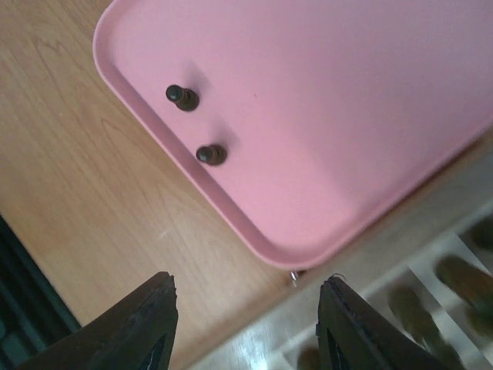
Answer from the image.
Question: Do we move right or left to line up with the pink tray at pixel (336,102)? Tell me briefly.
Answer: Right!

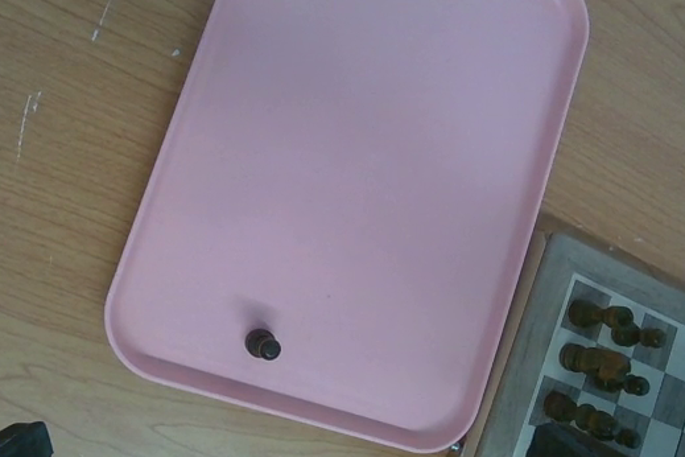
Question: Do we move right or left to line up with the pink tray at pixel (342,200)? Tell me briefly.
Answer: Right!

